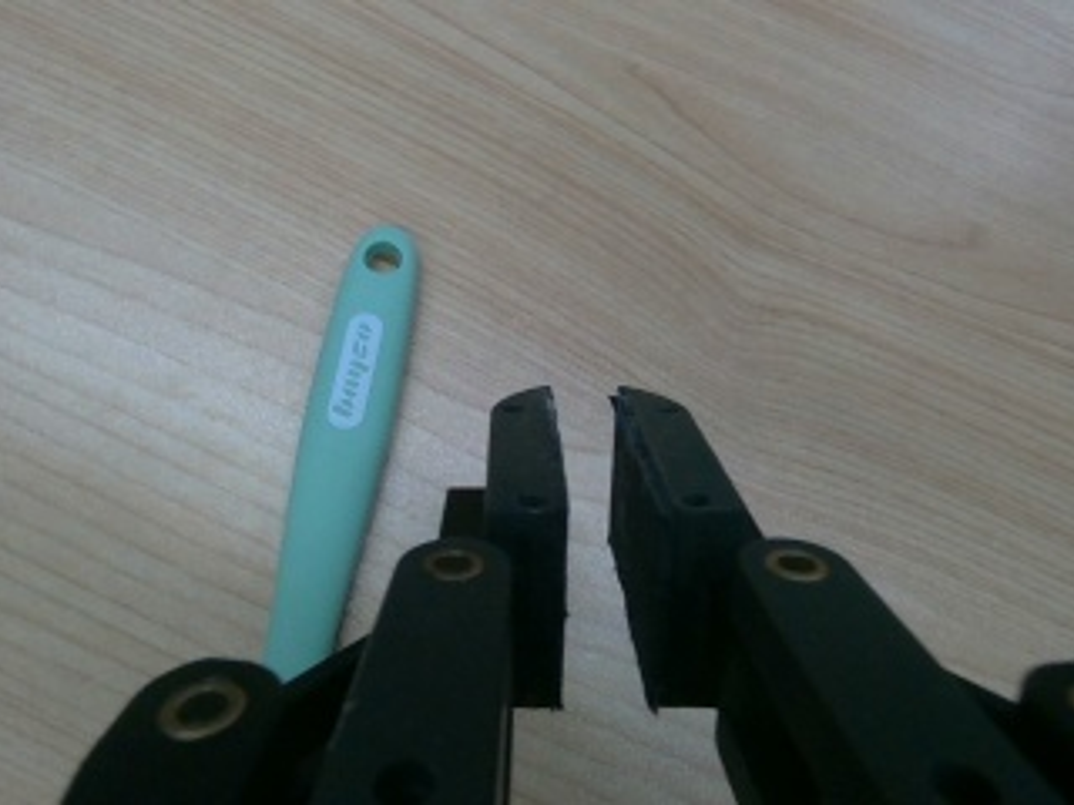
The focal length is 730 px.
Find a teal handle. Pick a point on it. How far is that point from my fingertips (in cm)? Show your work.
Where the fingertips would meet: pixel (580, 444), depth ~ 11.2 cm
Teal handle: pixel (347, 427), depth ~ 14.3 cm
Ahead = object depth - fingertip depth = 14.3 - 11.2 = 3.1 cm
Right of the fingertips ~ -4.3 cm
Down from the fingertips ~ -0.1 cm
Straight-line distance = sqrt(ahead**2 + right**2 + down**2) = sqrt(3.1**2 + (-4.3)**2 + (-0.1)**2) = 5.3 cm
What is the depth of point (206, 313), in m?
0.155
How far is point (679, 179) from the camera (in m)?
0.176
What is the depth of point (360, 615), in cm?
14.3
